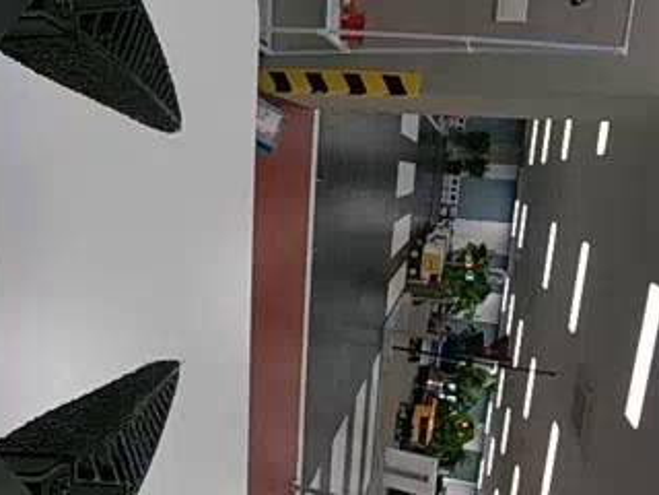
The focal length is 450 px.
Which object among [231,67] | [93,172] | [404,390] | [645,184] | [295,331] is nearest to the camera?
[93,172]

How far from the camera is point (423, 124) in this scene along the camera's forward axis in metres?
9.238

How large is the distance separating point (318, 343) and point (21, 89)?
3626mm

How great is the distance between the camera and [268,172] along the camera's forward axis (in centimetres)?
258.5

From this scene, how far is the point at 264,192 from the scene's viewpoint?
2572 mm

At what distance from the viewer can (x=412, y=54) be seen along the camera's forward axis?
200.7 centimetres

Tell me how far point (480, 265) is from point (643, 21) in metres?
8.880

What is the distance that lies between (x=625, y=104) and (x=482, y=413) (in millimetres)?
9547

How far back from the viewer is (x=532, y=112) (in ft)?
7.658

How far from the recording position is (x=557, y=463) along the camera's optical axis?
598.9cm

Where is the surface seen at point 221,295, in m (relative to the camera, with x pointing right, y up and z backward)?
(-0.127, -0.058, -0.540)

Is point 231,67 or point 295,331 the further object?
point 295,331

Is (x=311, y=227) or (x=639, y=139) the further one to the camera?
(x=639, y=139)

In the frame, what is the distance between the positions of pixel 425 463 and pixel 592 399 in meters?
3.018

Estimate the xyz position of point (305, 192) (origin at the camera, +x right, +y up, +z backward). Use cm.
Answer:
(-16.2, 38.7, -318.4)

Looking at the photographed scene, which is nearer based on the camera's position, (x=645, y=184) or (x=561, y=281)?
(x=645, y=184)

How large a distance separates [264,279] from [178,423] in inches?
87.36

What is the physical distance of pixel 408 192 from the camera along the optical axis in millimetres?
8019

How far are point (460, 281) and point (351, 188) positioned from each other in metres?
5.802

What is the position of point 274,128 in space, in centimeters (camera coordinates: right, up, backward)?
(-25.9, 57.1, -216.5)

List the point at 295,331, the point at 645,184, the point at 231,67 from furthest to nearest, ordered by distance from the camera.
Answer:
the point at 645,184 → the point at 295,331 → the point at 231,67

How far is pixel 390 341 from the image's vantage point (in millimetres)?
7082

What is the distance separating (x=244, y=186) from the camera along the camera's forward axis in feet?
1.838
